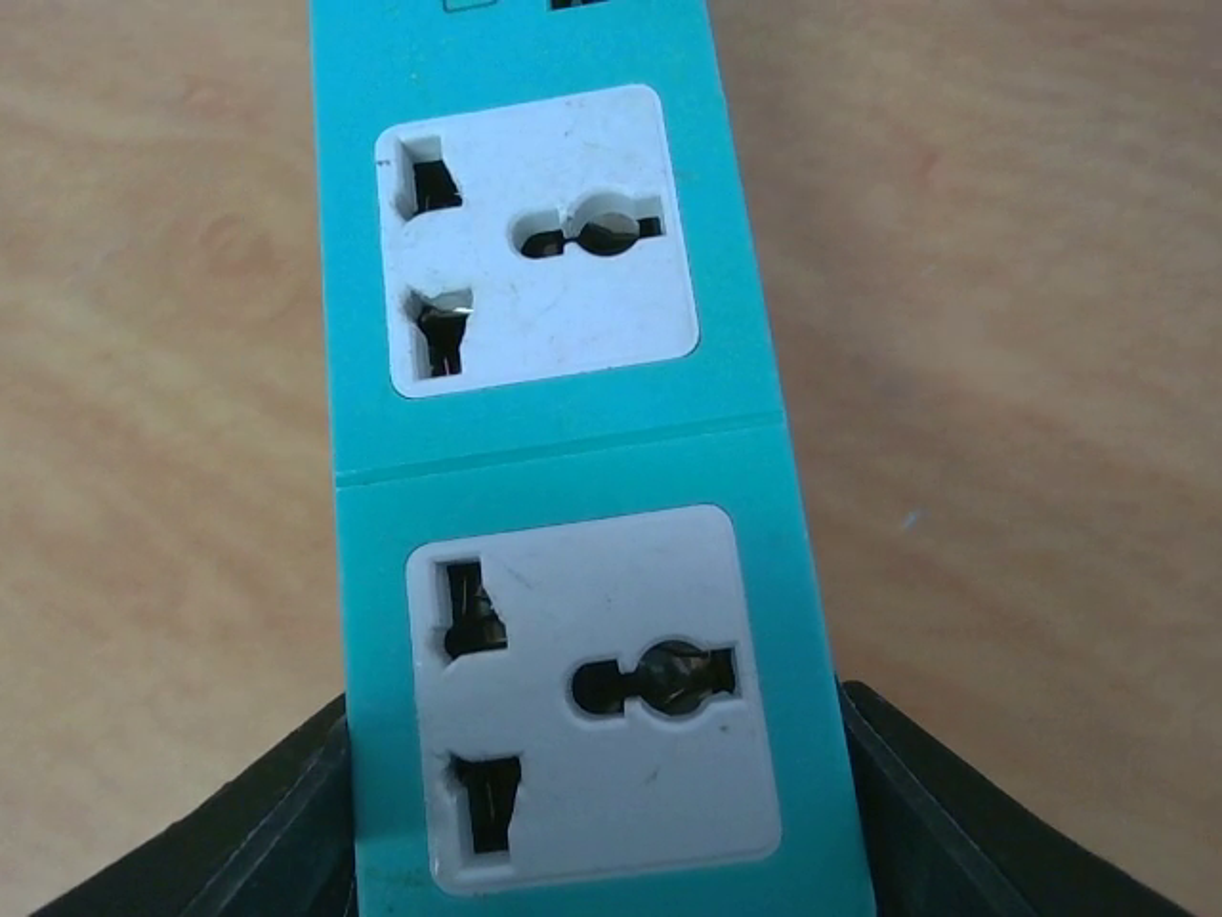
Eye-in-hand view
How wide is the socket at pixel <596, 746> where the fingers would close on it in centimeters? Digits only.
3
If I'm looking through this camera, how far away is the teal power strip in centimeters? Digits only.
8
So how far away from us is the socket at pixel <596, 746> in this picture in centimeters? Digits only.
7
